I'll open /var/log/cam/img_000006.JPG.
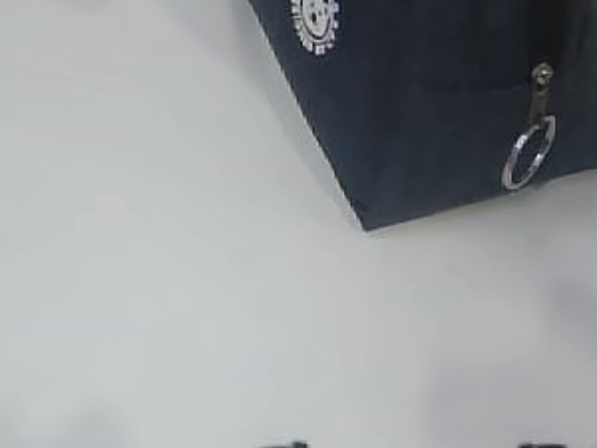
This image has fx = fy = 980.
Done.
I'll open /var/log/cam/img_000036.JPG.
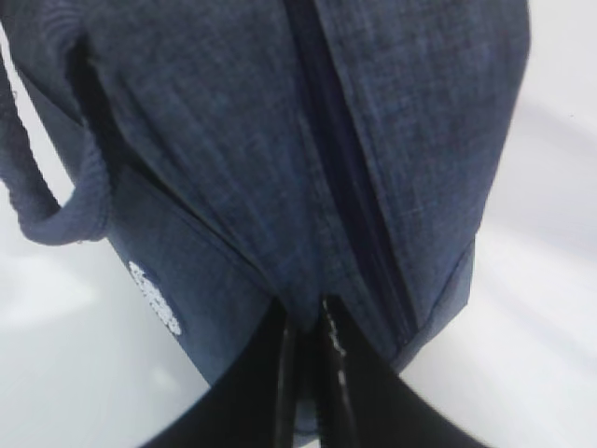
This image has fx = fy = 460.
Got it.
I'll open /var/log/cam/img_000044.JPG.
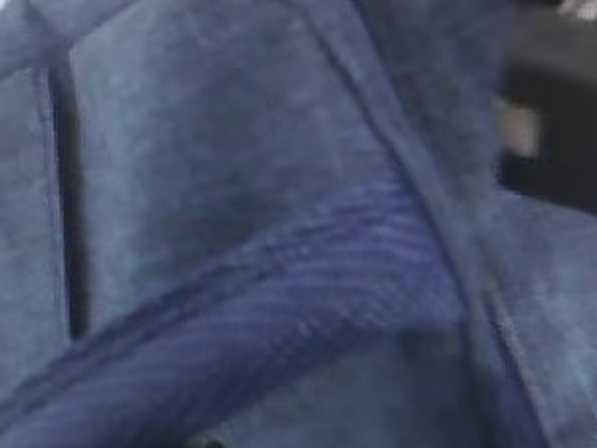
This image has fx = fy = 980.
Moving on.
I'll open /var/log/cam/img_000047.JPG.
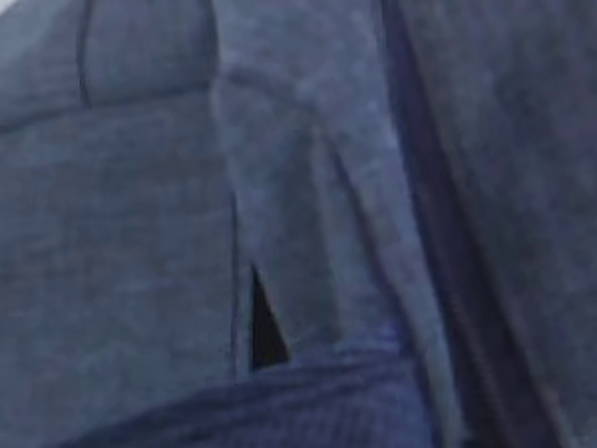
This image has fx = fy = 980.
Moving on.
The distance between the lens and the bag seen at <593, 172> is 0.121m.
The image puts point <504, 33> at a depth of 0.122m.
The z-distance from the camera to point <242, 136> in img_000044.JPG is 0.130m.
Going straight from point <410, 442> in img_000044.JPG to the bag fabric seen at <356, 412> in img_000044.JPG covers 0.008m.
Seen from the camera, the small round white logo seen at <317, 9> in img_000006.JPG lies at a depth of 0.368m.
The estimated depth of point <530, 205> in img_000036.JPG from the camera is 0.317m.
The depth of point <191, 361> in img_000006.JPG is 0.355m.
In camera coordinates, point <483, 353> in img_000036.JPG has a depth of 0.254m.
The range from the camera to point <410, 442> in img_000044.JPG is 0.127m.
